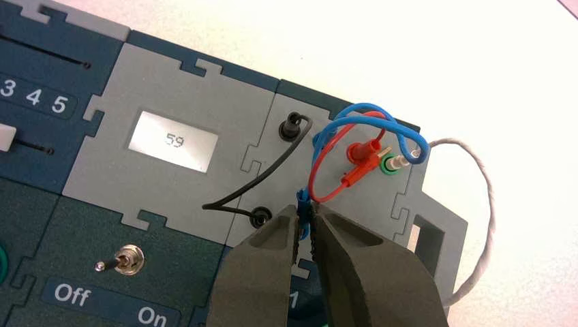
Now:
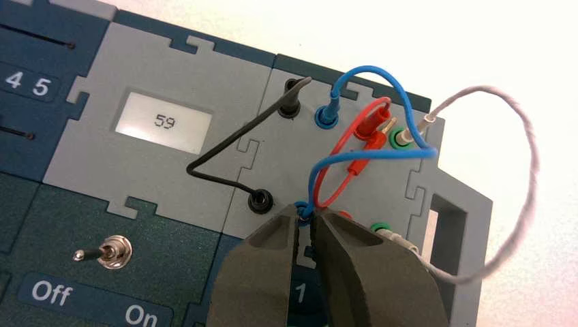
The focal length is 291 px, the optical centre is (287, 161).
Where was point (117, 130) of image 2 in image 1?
[130, 147]
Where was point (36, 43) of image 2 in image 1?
[54, 61]
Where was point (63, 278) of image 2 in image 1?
[82, 282]
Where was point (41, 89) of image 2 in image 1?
[59, 107]
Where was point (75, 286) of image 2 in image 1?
[93, 289]
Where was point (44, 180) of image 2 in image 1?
[63, 193]
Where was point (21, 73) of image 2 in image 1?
[40, 90]
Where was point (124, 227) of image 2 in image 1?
[137, 237]
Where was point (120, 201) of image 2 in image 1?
[134, 214]
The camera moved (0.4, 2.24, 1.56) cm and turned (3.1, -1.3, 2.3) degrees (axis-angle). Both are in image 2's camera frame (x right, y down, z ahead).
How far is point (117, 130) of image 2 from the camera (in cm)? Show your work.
In image 1: (130, 147)
Lens distortion: small
Without the rotation = (130, 147) rotated by (-3.1, 1.3, -2.3) degrees = (138, 169)
Shift in y = 169 - 130 = 39 px
Pixels from centre = 169 - 161 = 8 px
Depth = (focal length * move down - pixels from centre * move ahead) / shift = (291 * 2.24 - 8 * 1.56) / 39 = (651.84 - 12.48) / 39 = 639.36 / 39 = 16.4 cm
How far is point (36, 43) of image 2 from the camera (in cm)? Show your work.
In image 1: (54, 61)
Lens distortion: small
Without the rotation = (54, 61) rotated by (-3.1, 1.3, -2.3) degrees = (65, 89)
Shift in y = 89 - 43 = 46 px
Pixels from centre = 89 - 161 = -72 px
Depth = (focal length * move down - pixels from centre * move ahead) / shift = (291 * 2.24 - (-72) * 1.56) / 46 = (651.84 - (-112.32)) / 46 = 764.16 / 46 = 16.6 cm
